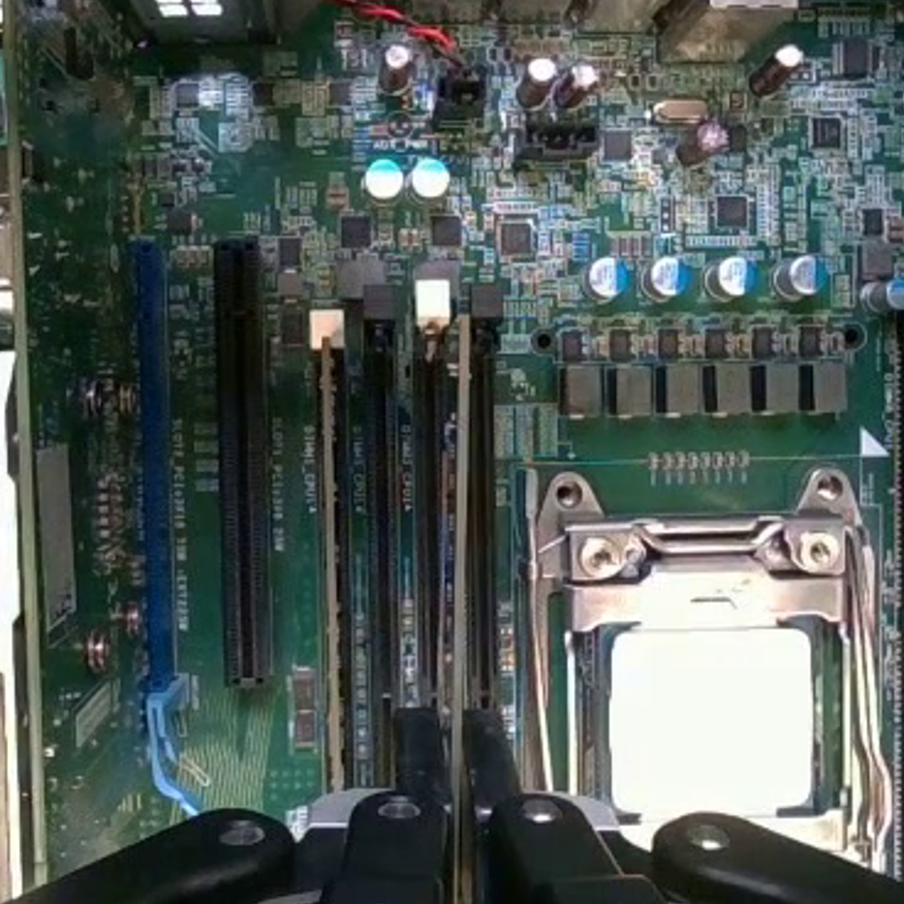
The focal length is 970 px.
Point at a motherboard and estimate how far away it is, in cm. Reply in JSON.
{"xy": [745, 160], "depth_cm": 20.4}
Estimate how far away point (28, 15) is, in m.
0.134
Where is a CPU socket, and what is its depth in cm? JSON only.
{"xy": [708, 691], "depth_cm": 19.9}
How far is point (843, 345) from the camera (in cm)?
20.5
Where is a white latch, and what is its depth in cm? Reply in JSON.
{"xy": [433, 298], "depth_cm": 18.4}
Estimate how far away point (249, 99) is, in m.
0.201
